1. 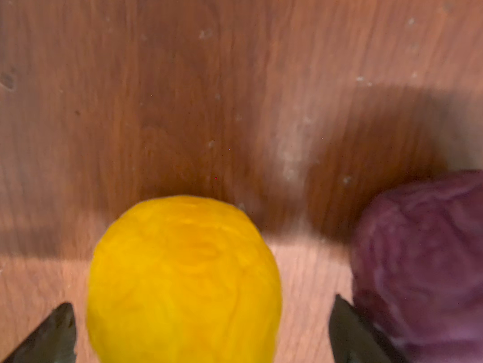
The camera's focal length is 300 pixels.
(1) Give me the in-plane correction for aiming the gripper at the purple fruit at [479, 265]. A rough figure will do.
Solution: right by 69 mm, then up by 28 mm
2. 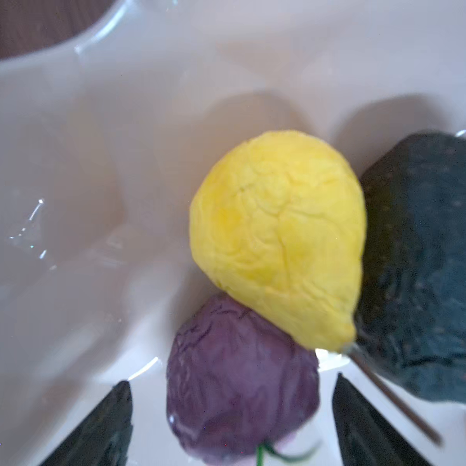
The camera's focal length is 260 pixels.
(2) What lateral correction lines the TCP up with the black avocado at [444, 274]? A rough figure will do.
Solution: right by 58 mm
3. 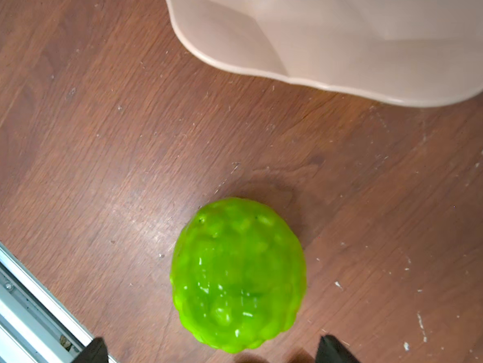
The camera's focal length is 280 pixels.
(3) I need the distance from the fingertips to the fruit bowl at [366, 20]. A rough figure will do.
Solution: 167 mm
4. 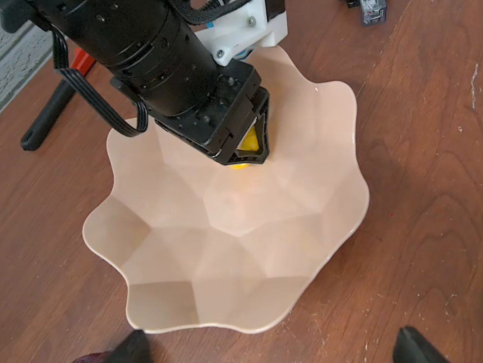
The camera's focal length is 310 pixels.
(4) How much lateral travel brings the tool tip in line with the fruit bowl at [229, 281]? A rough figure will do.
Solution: left by 33 mm
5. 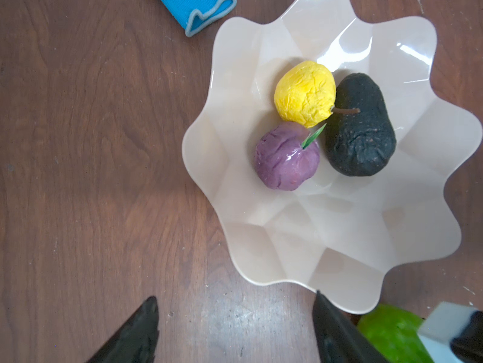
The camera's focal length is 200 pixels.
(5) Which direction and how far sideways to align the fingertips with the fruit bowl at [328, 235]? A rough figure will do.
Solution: right by 92 mm
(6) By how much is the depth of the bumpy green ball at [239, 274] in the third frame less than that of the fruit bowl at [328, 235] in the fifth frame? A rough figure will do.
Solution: 76 mm
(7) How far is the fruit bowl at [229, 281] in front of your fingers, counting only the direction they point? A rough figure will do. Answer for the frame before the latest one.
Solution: 132 mm
